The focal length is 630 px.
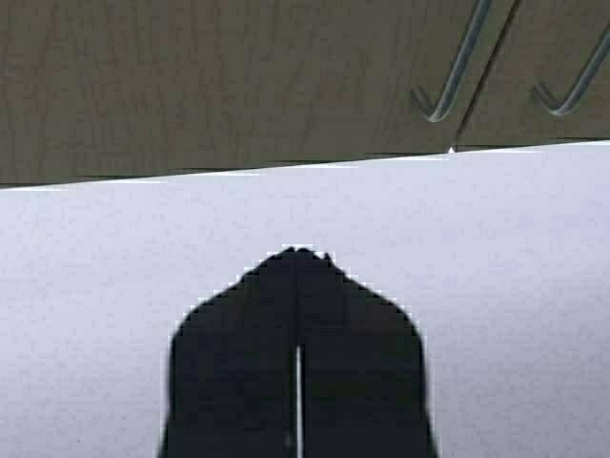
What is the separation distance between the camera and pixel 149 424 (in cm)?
54.3

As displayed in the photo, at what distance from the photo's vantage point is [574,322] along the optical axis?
0.68 metres

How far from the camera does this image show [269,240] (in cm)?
69.2

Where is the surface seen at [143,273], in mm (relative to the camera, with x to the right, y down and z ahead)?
(-163, 27, 641)

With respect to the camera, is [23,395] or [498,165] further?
[498,165]

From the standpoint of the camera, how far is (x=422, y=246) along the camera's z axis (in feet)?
2.36

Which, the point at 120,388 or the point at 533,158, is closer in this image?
the point at 120,388

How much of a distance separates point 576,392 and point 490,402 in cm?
9.3

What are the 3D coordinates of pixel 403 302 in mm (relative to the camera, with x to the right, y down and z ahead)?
(103, 59, 665)

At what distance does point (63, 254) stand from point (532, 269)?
1.670ft

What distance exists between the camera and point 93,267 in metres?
0.64

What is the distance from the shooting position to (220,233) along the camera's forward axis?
2.261ft

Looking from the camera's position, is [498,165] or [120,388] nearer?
[120,388]

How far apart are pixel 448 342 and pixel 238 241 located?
24.3cm

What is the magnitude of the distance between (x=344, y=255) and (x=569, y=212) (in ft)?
1.01

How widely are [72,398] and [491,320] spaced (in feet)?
1.37

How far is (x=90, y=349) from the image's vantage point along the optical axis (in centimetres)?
58.0

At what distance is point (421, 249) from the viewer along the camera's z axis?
716 millimetres

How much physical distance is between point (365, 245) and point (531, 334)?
0.650ft

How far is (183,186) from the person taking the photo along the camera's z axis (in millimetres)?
723

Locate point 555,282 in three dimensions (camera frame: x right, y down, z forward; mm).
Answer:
(281, 41, 712)
